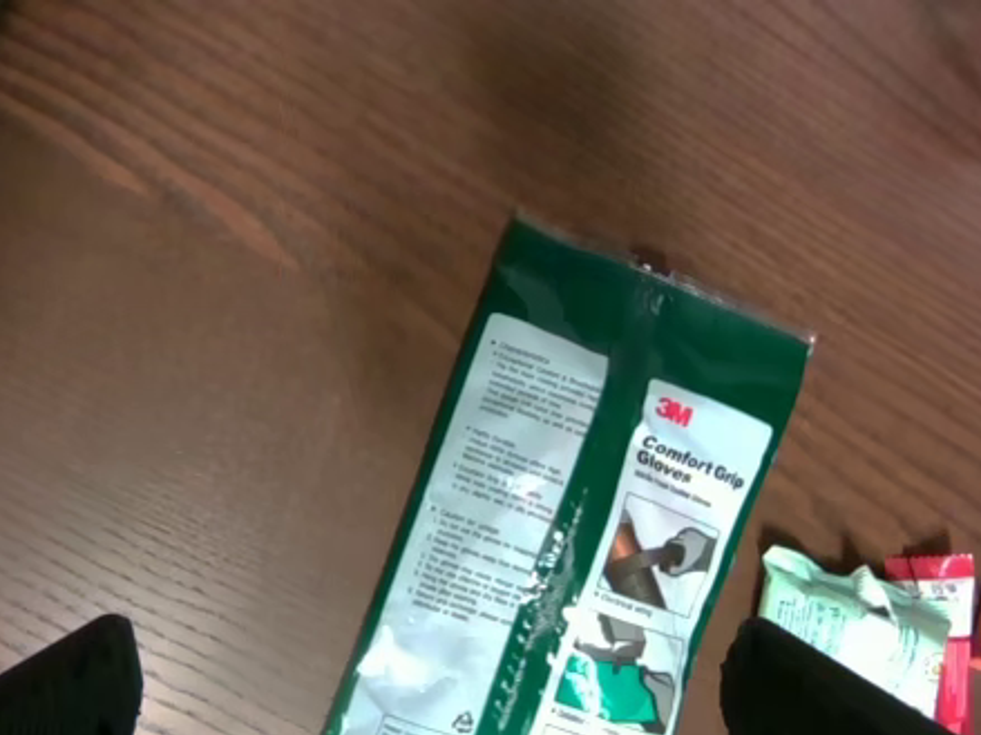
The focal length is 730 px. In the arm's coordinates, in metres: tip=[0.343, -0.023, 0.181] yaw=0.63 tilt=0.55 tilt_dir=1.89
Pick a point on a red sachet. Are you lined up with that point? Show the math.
Red sachet: at (935, 577)
Going straight down, the gripper lands at: (332, 520)
Offset right in the image ≈ 0.256 m
Offset up in the image ≈ -0.026 m
Image right, in the arm's axes = (cos(yaw), sin(yaw)) = (cos(0.63), sin(0.63)) = (0.808, 0.589)
Image up, in the arm's axes = (-sin(yaw), cos(yaw)) = (-0.589, 0.808)
Move = offset right · image right + offset up · image up = 0.256 · (0.808, 0.589) + (-0.026) · (-0.589, 0.808) = (0.222, 0.130) m
New position = tip + move = (0.343, -0.023) + (0.222, 0.130) = (0.565, 0.107) m
Length of the move = √(0.222² + 0.130²) = 0.257 m
Lined up (within 0.02 m)? 0.257 ≥ 0.02, so no
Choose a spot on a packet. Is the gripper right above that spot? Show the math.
Packet: at (622, 394)
Going straight down, the gripper lands at: (332, 520)
Offset right in the image ≈ 0.112 m
Offset up in the image ≈ 0.051 m
Image right, in the arm's axes = (cos(yaw), sin(yaw)) = (cos(0.63), sin(0.63)) = (0.808, 0.589)
Image up, in the arm's axes = (-sin(yaw), cos(yaw)) = (-0.589, 0.808)
Move = offset right · image right + offset up · image up = 0.112 · (0.808, 0.589) + 0.051 · (-0.589, 0.808) = (0.060, 0.107) m
New position = tip + move = (0.343, -0.023) + (0.060, 0.107) = (0.403, 0.084) m
Length of the move = √(0.060² + 0.107²) = 0.123 m
Lined up (within 0.02 m)? 0.123 ≥ 0.02, so no
